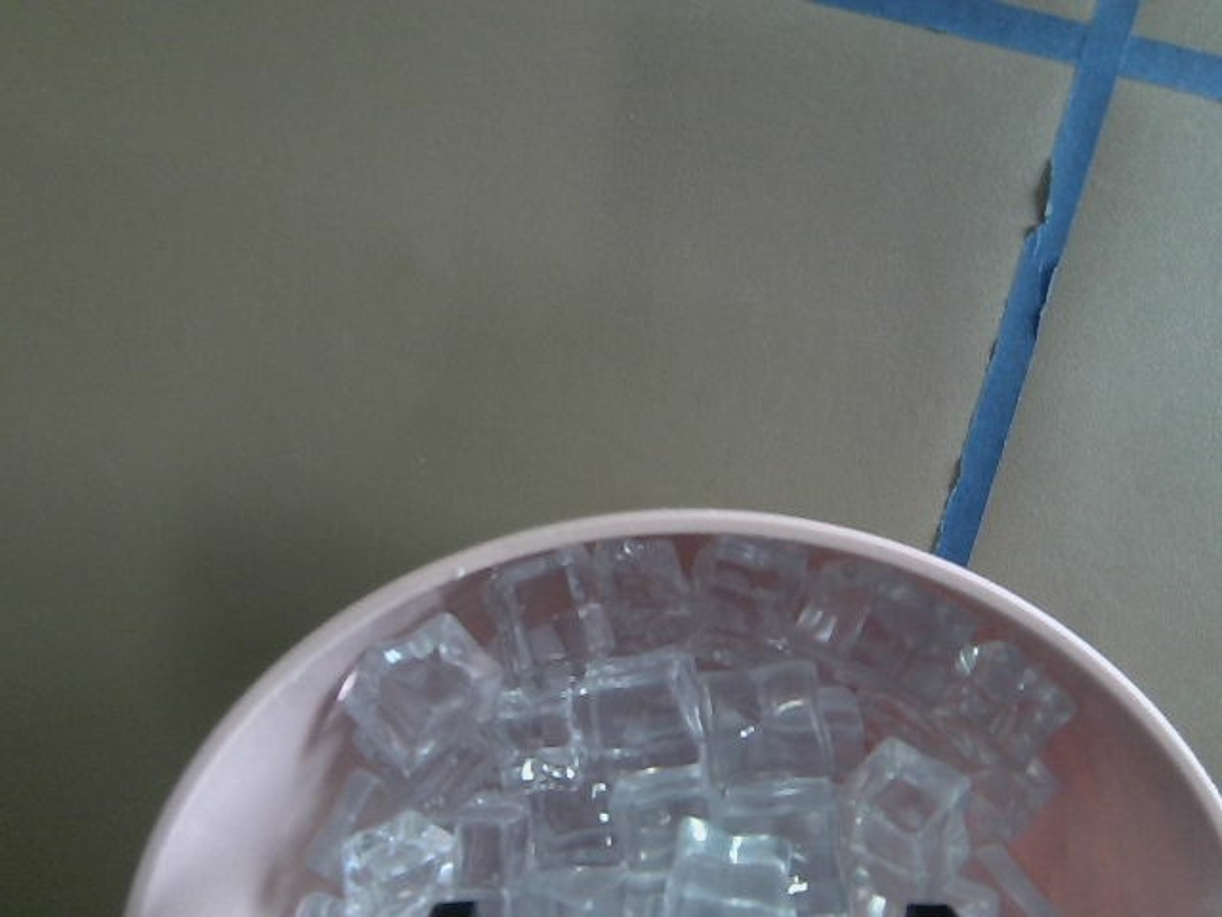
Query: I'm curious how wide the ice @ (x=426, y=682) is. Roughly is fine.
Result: ~31 mm
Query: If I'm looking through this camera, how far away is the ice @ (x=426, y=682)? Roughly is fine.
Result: ~186 mm
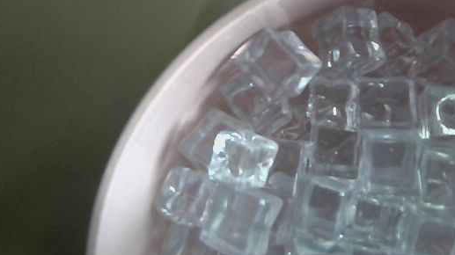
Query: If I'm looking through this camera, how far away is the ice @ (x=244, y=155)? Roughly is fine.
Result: ~157 mm
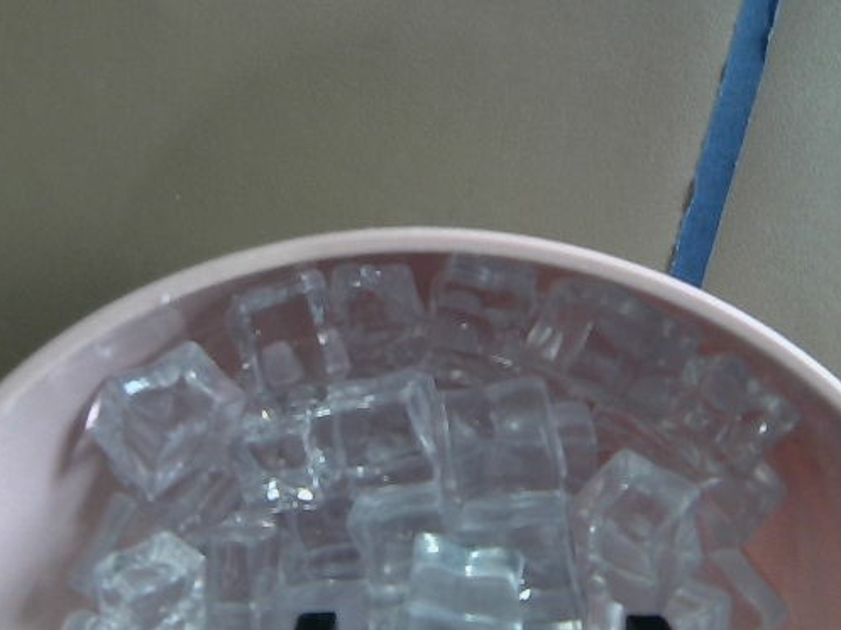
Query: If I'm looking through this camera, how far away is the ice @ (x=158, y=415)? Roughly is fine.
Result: ~168 mm
